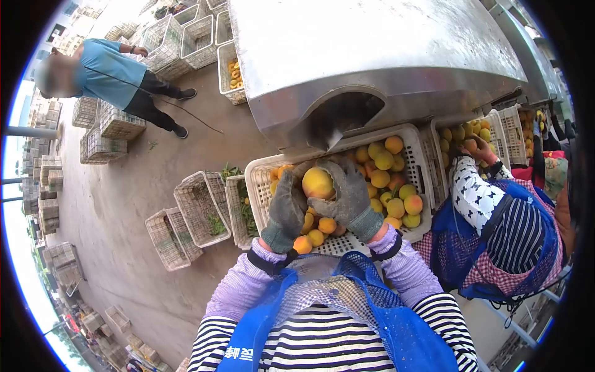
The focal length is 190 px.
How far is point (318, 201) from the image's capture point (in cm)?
32.4

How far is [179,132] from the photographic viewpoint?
59.55 inches

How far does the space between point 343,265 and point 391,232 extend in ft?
0.480

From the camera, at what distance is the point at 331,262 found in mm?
412

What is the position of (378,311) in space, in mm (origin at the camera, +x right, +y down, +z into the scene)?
(122, 182, 207)

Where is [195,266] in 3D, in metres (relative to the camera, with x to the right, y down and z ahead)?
(-0.989, 0.828, 1.612)

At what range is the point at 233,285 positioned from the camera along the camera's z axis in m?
0.308

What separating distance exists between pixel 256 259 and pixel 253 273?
27 millimetres

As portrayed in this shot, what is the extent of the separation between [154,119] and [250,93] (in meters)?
1.630

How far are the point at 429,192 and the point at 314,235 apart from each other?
0.418m

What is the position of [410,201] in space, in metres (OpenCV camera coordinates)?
(0.366, 0.053, 0.506)

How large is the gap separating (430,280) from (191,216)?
162.2cm

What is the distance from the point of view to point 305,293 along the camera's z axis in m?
0.233

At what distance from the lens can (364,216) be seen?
296 mm

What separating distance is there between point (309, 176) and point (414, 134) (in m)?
0.387

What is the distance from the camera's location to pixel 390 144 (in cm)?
57.5

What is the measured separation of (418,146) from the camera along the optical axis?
47.8cm

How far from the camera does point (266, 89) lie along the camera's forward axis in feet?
0.661
